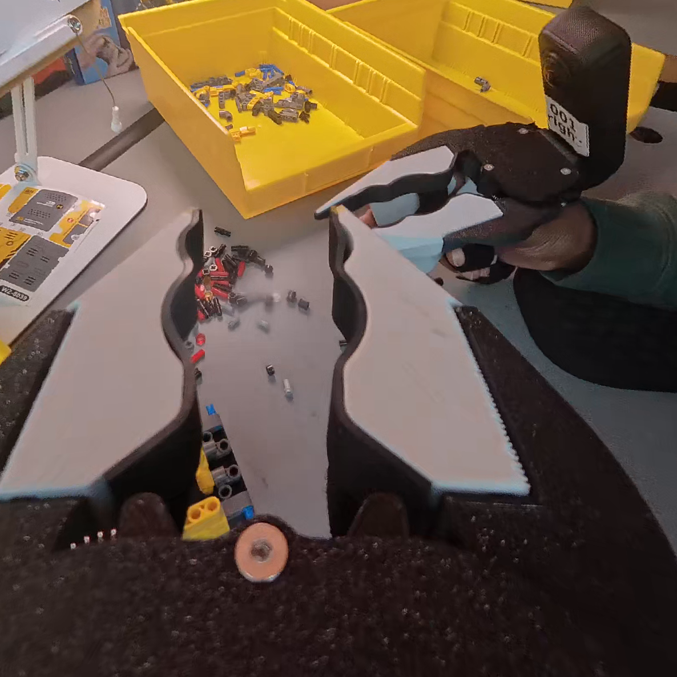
(1) I want to know how far pixel (47,107) is from the camera.
Solution: approx. 0.496 meters
(2) Estimate the distance between the camera and pixel (532,503).
Solution: approx. 0.070 meters
(3) What distance separates pixel (127,364) from the camera?
Solution: approx. 0.079 meters
(4) For the log: distance between pixel (127,364) and pixel (436,589)?
Solution: approx. 0.057 meters
(5) How far do you reckon pixel (532,503) is from pixel (378,69)?
Solution: approx. 0.493 meters
(6) Pixel (232,419) closer than 0.47 meters to the lens?
Solution: yep
